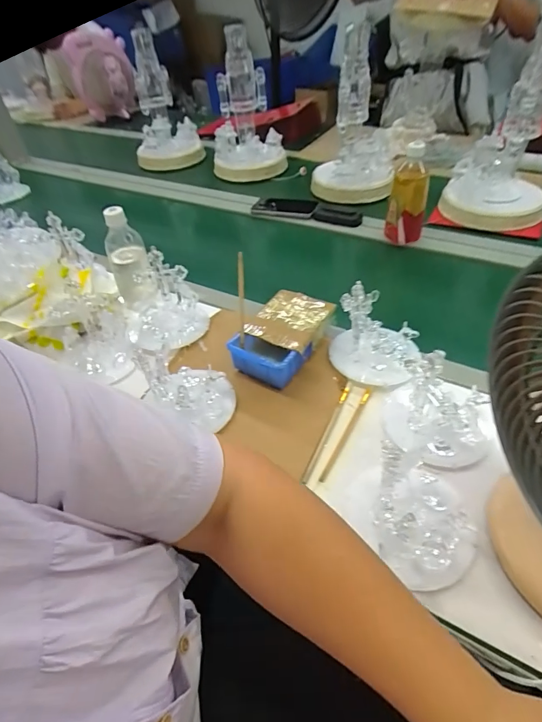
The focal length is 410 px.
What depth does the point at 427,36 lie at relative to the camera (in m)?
1.089

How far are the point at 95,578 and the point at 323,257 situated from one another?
0.815 m

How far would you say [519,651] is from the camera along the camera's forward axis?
351 mm

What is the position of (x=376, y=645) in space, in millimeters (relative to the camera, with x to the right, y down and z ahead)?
(66, 178, 255)

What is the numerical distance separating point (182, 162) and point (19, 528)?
1.394 m

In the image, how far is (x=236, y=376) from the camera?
613 mm

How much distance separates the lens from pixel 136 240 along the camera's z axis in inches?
27.38

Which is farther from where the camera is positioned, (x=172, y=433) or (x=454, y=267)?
(x=454, y=267)

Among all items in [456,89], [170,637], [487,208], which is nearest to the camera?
[170,637]

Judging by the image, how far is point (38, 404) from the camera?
0.697 ft

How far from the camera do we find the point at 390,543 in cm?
41.0

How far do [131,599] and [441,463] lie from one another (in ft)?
1.222

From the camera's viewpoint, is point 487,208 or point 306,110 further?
point 306,110

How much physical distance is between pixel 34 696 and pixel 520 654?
1.227 feet

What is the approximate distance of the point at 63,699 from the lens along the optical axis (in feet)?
0.657

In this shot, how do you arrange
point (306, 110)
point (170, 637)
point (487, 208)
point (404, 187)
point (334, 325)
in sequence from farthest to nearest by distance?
point (306, 110), point (487, 208), point (404, 187), point (334, 325), point (170, 637)

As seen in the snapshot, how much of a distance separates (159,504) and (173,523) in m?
0.021

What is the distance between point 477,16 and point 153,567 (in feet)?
4.367

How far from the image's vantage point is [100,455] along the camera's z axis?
8.96 inches

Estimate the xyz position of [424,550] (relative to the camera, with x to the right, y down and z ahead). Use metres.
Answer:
(0.152, 0.188, 0.403)

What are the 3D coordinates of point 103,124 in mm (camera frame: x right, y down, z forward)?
(-817, -1154, 1982)

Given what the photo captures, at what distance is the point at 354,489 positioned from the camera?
0.457 metres
